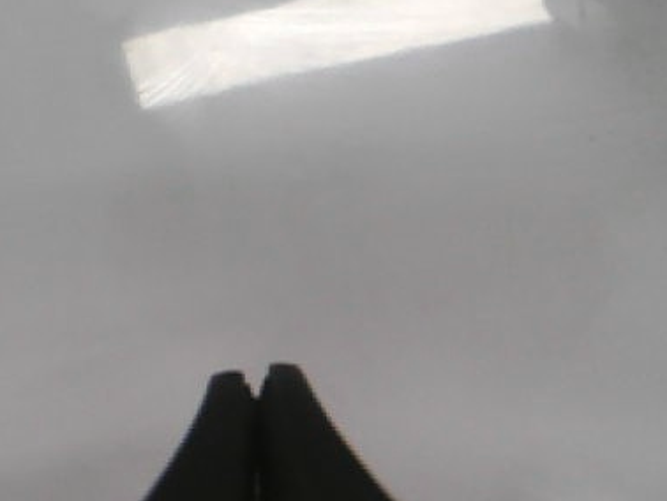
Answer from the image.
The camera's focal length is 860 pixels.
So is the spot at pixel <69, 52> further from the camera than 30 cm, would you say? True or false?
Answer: False
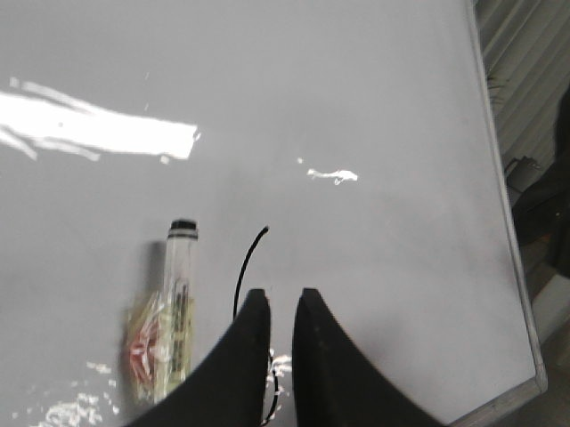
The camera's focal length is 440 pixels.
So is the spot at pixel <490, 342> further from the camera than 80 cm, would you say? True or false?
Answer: False
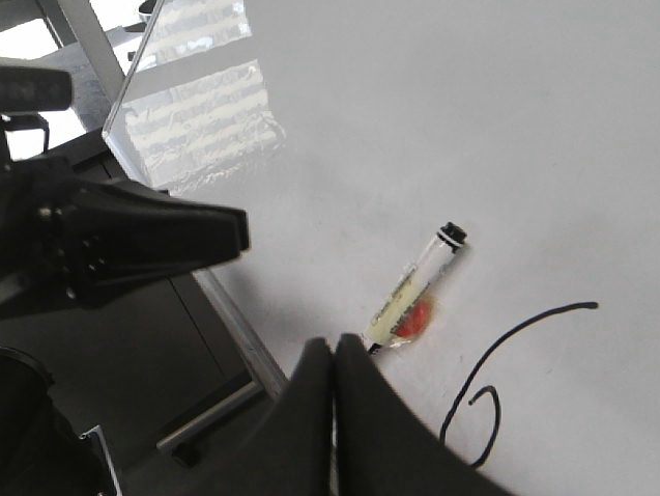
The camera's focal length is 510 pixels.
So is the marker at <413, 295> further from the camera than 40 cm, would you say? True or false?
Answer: False
